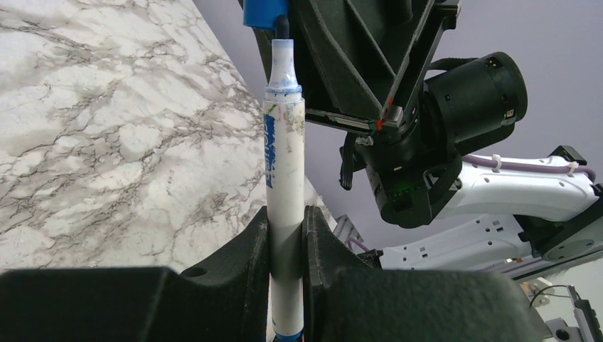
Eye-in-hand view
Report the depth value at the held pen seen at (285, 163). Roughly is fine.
11 cm.

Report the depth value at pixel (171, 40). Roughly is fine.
59 cm.

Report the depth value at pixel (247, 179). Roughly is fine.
57 cm.

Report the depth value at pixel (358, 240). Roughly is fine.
82 cm.

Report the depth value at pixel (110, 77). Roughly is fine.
42 cm.

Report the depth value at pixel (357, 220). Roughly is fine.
82 cm.

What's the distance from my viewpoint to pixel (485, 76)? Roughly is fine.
22 cm.

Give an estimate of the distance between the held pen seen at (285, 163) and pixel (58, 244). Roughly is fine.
28 cm.

